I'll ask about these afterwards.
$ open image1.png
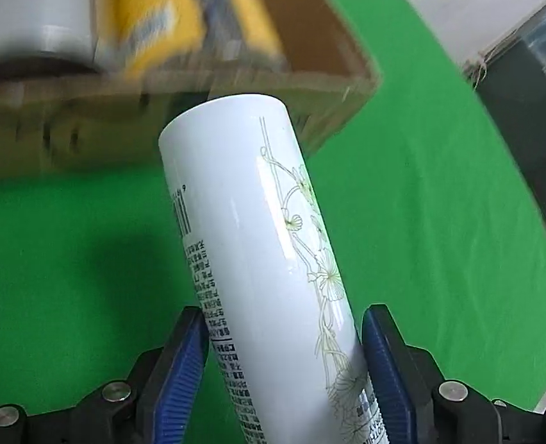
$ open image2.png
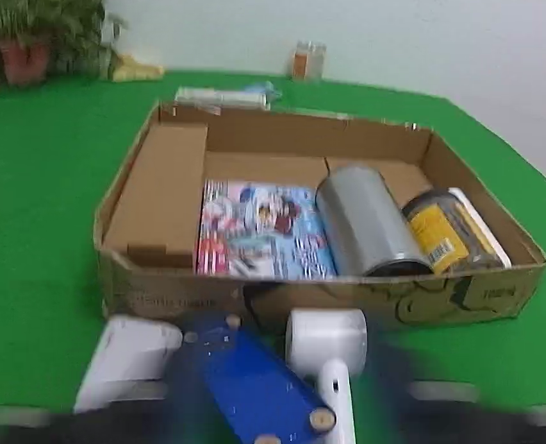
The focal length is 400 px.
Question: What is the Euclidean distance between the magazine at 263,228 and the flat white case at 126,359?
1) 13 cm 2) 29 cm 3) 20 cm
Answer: 3) 20 cm

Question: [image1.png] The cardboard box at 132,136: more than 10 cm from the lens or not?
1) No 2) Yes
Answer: 2) Yes

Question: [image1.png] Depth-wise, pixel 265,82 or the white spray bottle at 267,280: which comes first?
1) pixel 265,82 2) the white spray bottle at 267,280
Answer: 2) the white spray bottle at 267,280

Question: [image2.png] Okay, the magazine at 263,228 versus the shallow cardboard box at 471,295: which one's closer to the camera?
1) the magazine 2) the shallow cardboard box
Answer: 2) the shallow cardboard box

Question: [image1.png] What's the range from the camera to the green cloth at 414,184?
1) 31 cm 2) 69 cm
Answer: 1) 31 cm

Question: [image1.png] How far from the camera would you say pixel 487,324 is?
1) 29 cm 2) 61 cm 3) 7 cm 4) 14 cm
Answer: 1) 29 cm

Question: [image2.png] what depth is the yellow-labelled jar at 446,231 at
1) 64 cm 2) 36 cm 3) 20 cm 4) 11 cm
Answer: 2) 36 cm

